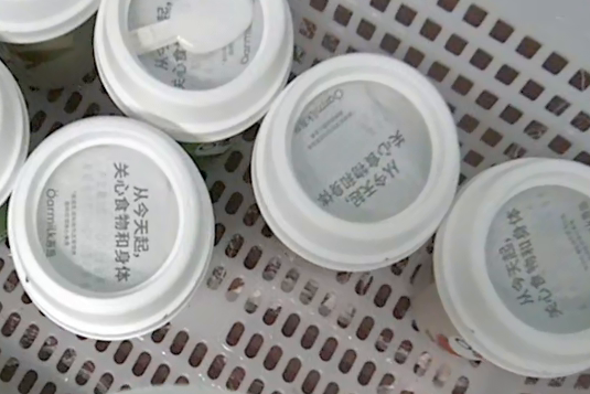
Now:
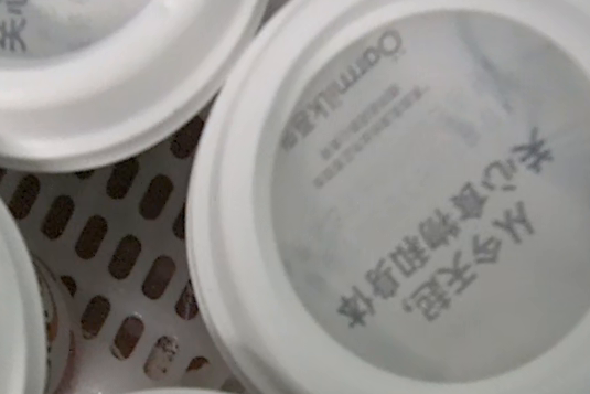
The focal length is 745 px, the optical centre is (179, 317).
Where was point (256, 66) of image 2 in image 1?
[284, 99]
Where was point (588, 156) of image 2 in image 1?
[418, 141]
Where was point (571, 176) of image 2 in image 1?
[411, 149]
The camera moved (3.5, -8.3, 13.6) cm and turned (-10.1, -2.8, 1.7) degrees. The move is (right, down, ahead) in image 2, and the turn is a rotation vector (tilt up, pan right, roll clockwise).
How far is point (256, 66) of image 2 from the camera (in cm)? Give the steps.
In image 1: (284, 99)
Lens distortion: small, but non-square pixels can throw off triangulation
Depth ≈ 10.4 cm
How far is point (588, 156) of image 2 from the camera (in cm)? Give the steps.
In image 1: (418, 141)
Lens distortion: small, but non-square pixels can throw off triangulation
Depth ≈ 10.4 cm
